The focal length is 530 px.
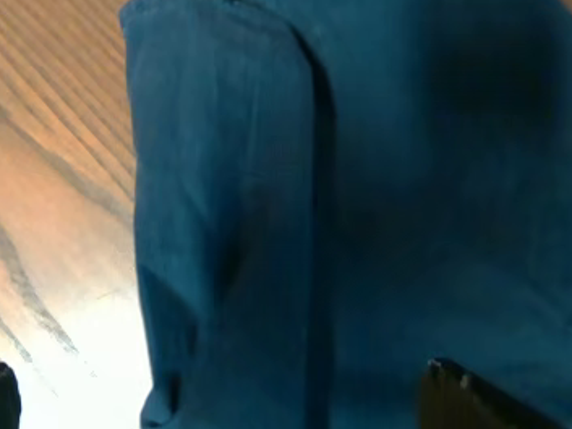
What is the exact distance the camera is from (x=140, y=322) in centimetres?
24.4

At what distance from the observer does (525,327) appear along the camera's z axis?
257 millimetres

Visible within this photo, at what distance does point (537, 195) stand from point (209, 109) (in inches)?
6.23

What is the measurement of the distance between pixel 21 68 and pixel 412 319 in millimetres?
227

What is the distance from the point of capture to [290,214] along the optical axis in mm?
249

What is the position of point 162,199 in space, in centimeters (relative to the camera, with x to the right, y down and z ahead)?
(-5.9, -0.7, 24.5)

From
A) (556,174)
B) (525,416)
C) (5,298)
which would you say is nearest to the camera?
(525,416)

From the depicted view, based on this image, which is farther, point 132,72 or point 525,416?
point 132,72

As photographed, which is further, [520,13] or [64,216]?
[520,13]

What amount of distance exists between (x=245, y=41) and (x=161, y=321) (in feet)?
0.457

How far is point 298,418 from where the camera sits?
0.243 m

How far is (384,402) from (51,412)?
0.156 meters

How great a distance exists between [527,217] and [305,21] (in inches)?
5.50

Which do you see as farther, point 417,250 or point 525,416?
point 417,250

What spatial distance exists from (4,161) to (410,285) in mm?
206

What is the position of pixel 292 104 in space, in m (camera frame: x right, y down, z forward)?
(0.002, -0.052, 0.251)

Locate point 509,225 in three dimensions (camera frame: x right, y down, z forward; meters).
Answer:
(0.103, 0.005, 0.259)

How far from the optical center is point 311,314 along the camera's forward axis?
250 mm

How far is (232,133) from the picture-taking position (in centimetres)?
24.7

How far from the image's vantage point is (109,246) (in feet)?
0.807

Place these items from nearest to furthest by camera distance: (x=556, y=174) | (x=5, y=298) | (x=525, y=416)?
(x=525, y=416)
(x=5, y=298)
(x=556, y=174)

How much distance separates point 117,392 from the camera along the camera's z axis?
242 millimetres

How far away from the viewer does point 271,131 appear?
0.818 ft
